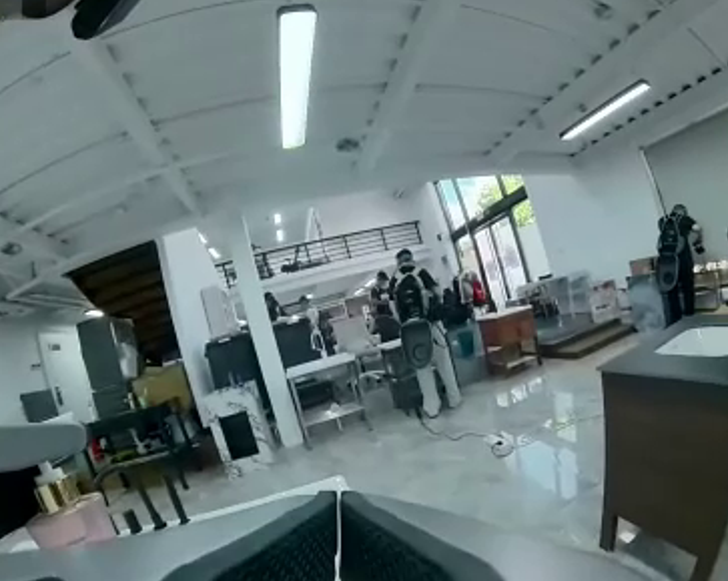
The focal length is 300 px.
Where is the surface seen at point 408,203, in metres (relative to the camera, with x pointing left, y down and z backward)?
(-0.857, -1.697, -5.859)

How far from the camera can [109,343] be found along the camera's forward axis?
2.787m

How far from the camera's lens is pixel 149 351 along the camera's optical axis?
3604 millimetres

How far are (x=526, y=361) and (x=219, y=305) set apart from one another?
4397mm

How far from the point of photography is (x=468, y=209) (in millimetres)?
5495

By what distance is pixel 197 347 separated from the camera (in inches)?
130.38

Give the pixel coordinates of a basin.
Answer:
(706, 341)

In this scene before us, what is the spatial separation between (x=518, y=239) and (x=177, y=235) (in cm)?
551.9

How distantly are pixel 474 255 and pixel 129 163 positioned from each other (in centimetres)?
534.1

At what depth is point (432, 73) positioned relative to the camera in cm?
237.4

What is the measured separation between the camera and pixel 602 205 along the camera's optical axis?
409.9 cm

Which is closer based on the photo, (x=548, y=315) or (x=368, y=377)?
(x=368, y=377)

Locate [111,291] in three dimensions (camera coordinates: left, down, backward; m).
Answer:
(3.483, -0.114, -3.407)

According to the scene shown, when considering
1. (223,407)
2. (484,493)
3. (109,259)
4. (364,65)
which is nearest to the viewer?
(484,493)

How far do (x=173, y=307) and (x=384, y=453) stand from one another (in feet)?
8.995

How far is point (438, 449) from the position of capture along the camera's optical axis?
209.7 centimetres

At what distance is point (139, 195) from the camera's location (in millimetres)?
2628

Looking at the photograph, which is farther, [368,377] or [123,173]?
[368,377]
